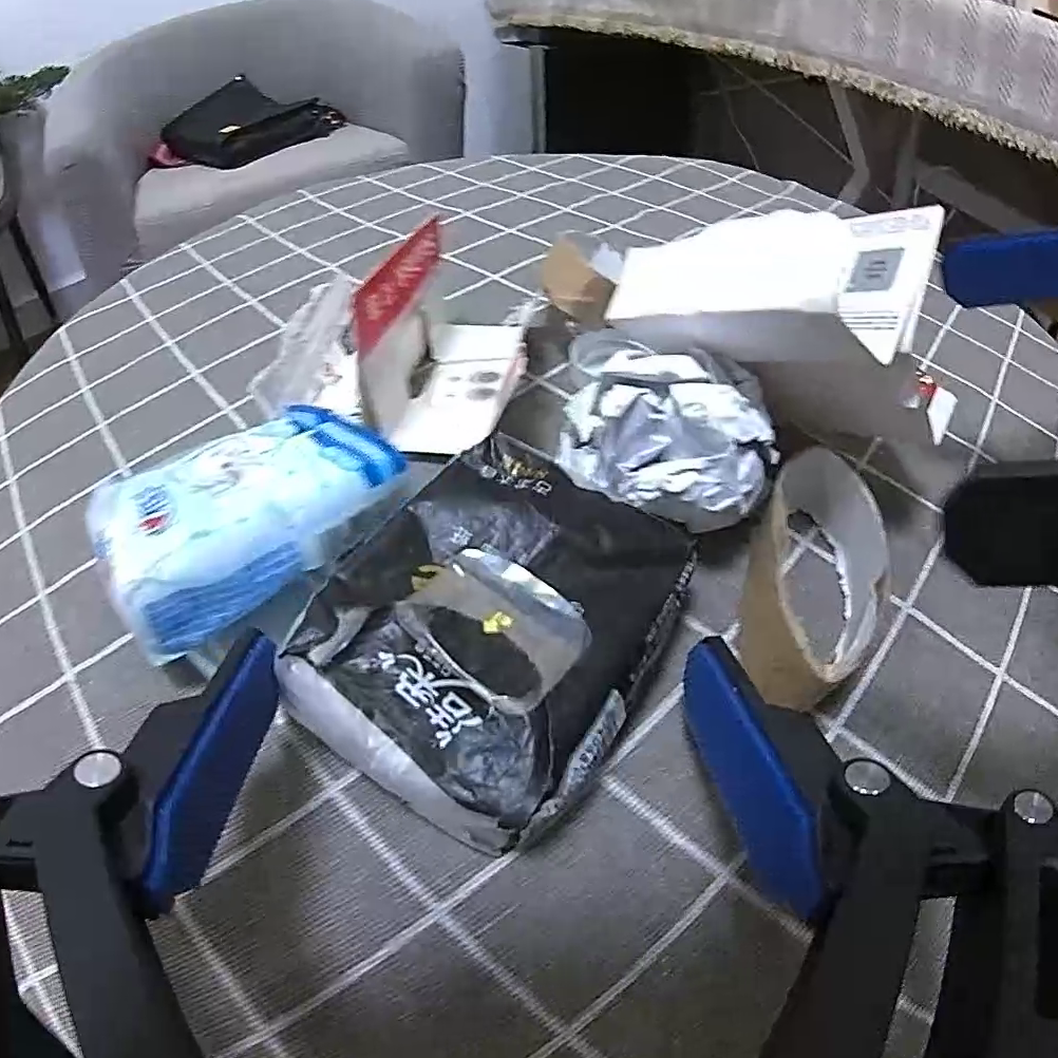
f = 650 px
From this view, does the black bag at (514, 736) appear narrower than 4 cm? (Y/N)
N.
To be at the grey checked cloth at (374, 979), must the grey armchair at (356, 54) go farther from the camera or closer to it?
Closer.
Is it left or right that the grey armchair at (356, 54) needs to move in order to be horizontally centred in the image?
Right.
